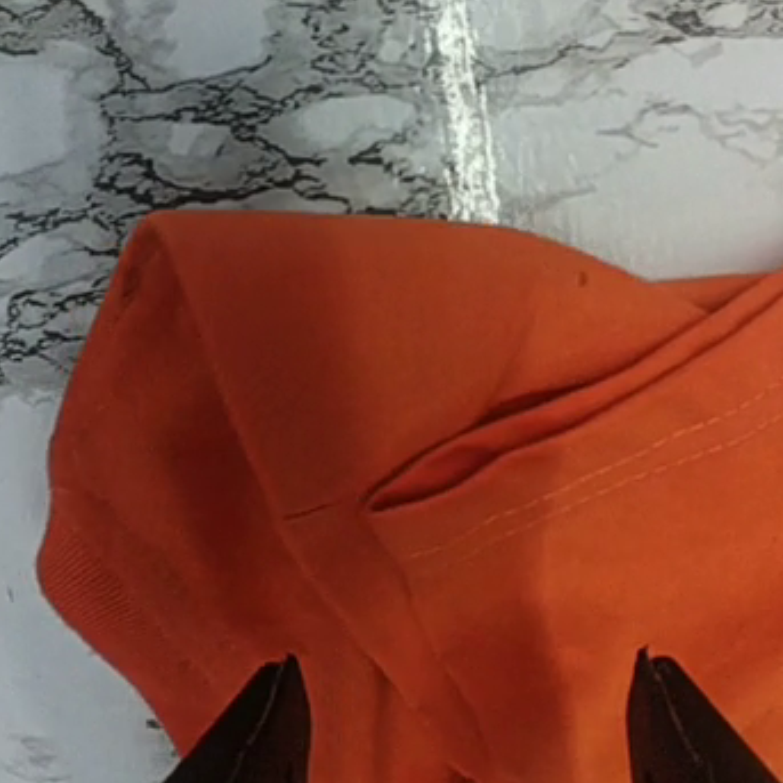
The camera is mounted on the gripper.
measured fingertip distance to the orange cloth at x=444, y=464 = 4.7 cm
